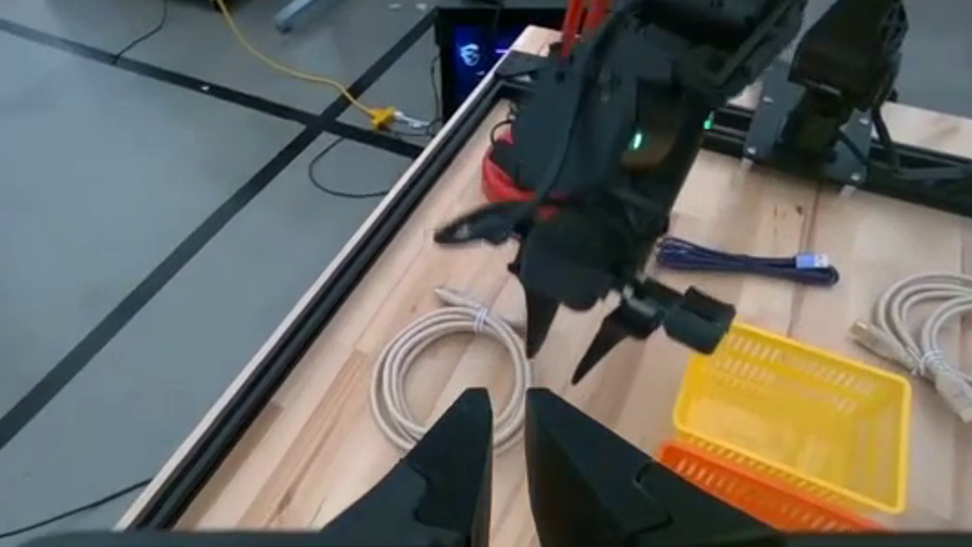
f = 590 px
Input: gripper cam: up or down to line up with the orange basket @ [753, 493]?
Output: Down.
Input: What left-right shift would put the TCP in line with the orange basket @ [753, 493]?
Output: Right 19.3 centimeters.
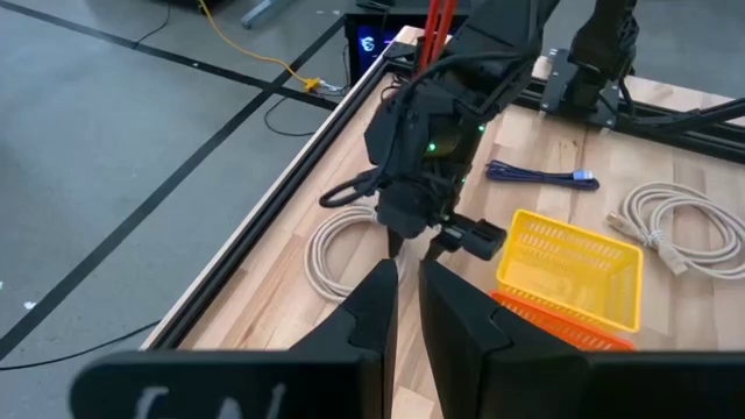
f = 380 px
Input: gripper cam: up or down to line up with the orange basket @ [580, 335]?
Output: Down.
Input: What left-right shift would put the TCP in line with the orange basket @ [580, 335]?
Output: Right 20.8 centimeters.
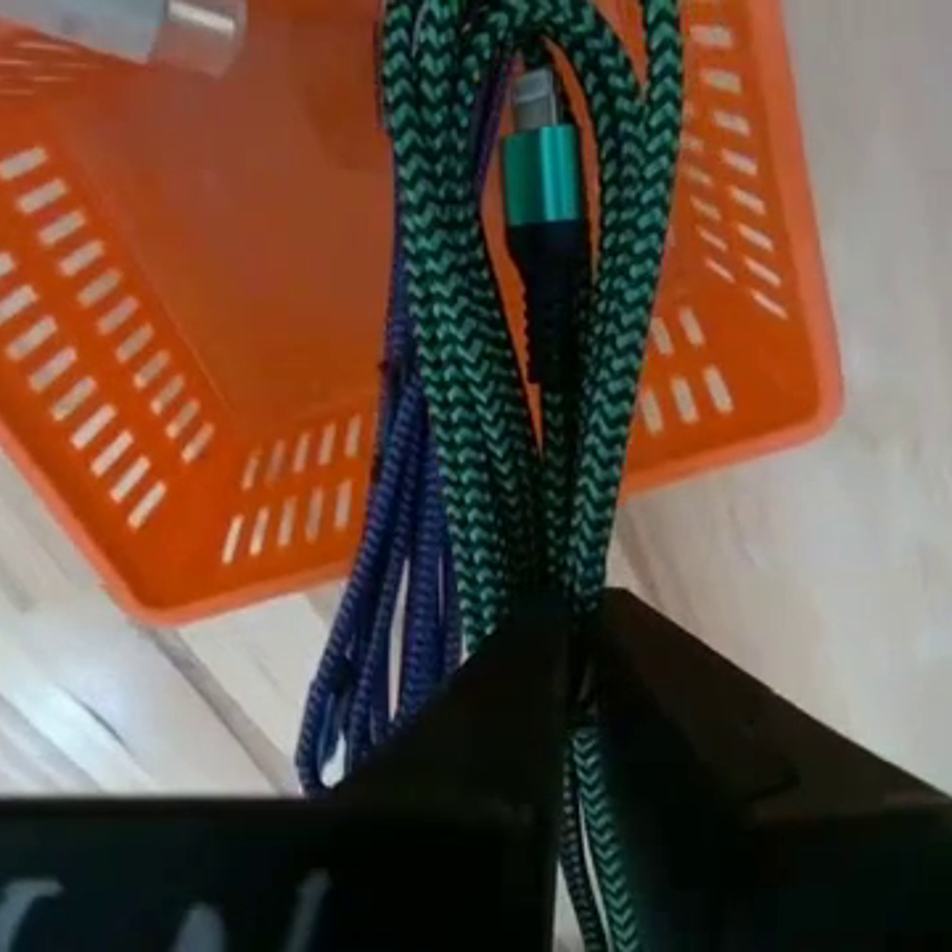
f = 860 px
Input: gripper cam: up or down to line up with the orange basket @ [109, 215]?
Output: Up.
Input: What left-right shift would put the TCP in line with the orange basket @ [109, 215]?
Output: Left 10.0 centimeters.
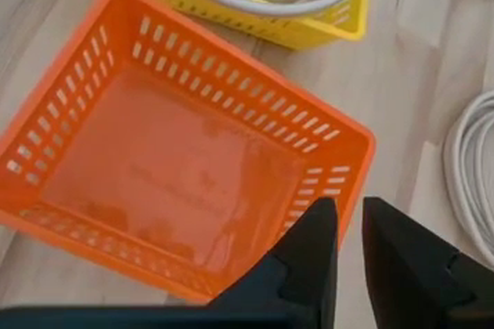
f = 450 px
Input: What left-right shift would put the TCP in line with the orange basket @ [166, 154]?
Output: Left 9.0 centimeters.
